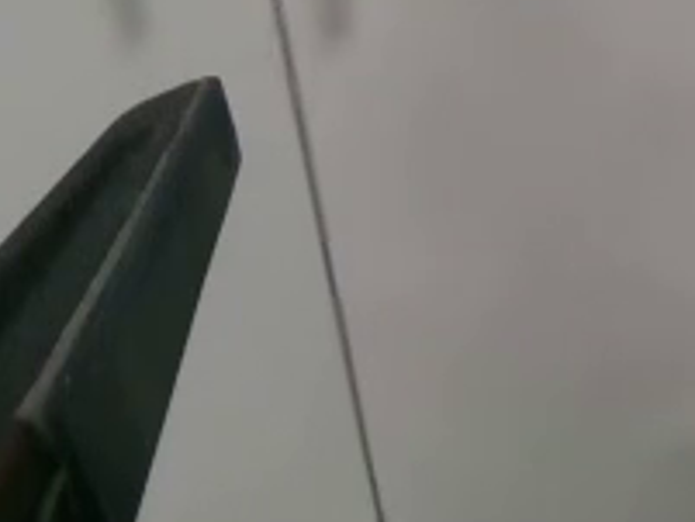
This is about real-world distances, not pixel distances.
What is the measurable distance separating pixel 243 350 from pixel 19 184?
0.429 ft

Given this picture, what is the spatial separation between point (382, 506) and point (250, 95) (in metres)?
0.28

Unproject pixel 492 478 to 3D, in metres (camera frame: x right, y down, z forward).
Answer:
(0.080, 0.117, 0.617)

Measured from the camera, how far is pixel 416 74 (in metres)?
0.45

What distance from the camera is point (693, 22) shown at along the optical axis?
1.343ft

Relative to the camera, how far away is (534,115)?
0.45 meters

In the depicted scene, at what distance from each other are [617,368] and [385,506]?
0.17 metres

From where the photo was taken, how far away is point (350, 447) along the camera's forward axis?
617mm

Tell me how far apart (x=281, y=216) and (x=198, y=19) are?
0.10m

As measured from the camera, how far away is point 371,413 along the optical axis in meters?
0.59

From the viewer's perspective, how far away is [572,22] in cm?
41.9

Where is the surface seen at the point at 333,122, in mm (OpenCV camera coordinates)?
(-4, -58, 472)

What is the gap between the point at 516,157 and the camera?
18.41 inches

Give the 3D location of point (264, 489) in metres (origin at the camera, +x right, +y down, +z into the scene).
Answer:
(-0.041, 0.124, 0.651)

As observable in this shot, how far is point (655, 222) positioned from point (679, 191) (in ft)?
0.07

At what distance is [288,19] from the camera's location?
1.445 ft

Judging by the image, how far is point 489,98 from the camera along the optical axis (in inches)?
17.70
